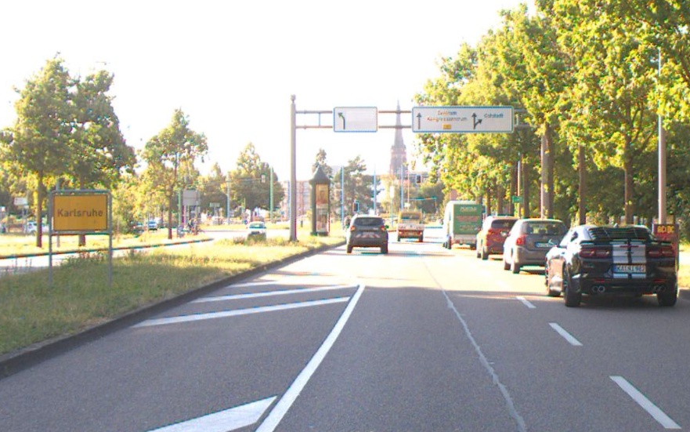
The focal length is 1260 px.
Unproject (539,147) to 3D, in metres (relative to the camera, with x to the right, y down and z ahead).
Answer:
(10.38, -3.46, 66.99)

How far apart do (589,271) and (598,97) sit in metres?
17.6

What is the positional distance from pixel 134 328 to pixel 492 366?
598 centimetres

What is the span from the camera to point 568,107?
4512 cm

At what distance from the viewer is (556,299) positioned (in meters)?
22.9

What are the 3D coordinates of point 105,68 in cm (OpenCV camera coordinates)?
(-1443, -851, 7814)

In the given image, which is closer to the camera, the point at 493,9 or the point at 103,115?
the point at 493,9

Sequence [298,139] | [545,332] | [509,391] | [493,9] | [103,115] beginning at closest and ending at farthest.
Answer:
1. [509,391]
2. [545,332]
3. [493,9]
4. [298,139]
5. [103,115]

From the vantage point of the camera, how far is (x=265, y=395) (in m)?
10.9

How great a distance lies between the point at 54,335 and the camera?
46.8 feet

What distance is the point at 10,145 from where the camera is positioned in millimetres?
67359

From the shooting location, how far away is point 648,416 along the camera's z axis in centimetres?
958

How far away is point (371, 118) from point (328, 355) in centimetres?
4859

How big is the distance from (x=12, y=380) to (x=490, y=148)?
177 feet

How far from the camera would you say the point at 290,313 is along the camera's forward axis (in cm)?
1992

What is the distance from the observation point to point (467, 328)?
56.4ft

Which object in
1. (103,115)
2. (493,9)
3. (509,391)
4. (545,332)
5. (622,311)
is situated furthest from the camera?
(103,115)

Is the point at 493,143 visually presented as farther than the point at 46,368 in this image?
Yes

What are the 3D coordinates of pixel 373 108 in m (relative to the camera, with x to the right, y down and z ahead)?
(1.43, -5.02, 62.08)

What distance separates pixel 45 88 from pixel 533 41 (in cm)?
3100

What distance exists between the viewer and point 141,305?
61.4 ft

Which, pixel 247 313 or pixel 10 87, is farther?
pixel 10 87

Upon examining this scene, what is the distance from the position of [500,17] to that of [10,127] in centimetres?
2673
